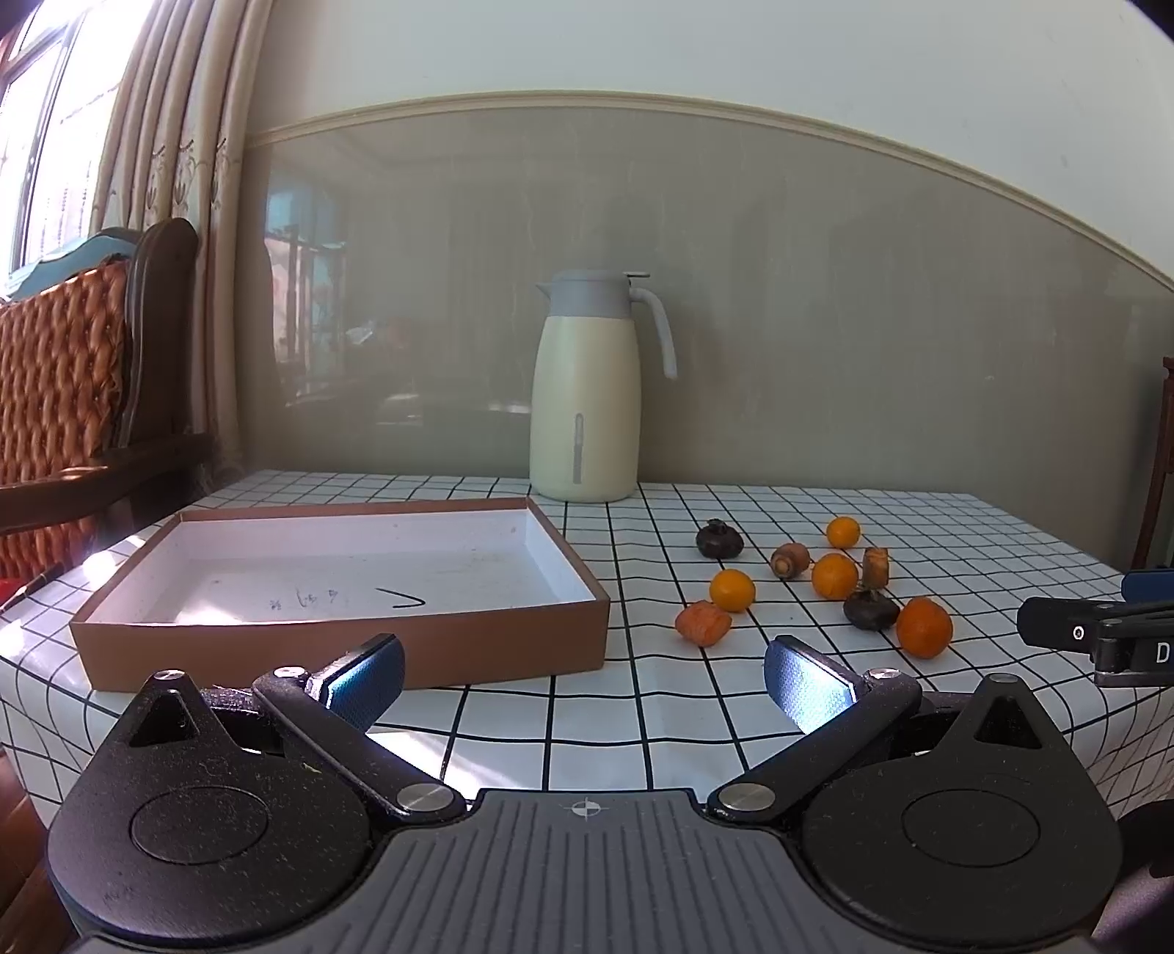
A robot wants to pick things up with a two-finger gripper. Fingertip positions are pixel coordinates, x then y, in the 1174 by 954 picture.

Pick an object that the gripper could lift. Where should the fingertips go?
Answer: [[649, 640], [753, 629]]

